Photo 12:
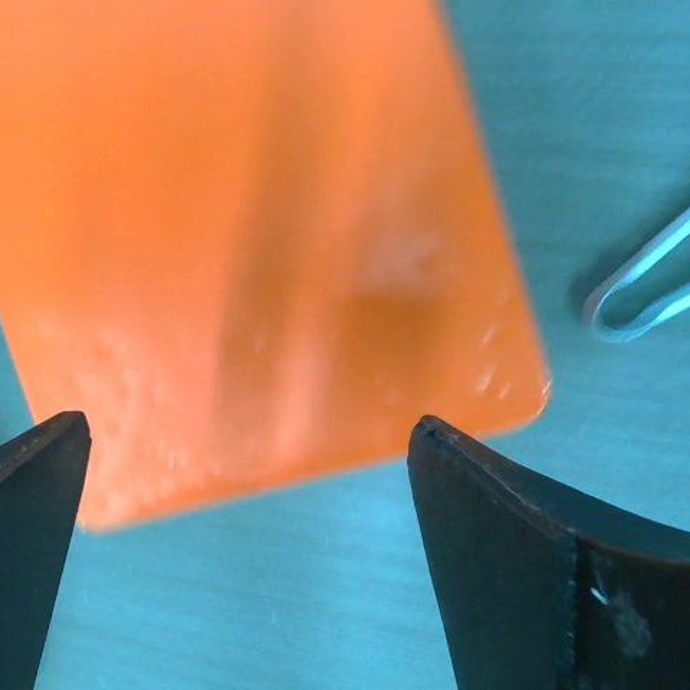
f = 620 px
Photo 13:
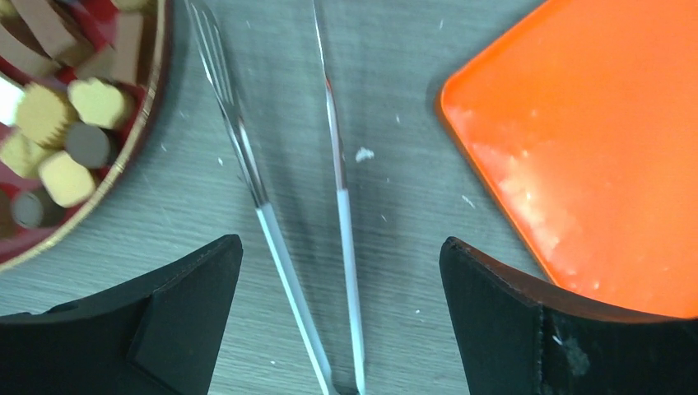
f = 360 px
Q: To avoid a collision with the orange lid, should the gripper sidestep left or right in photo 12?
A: right
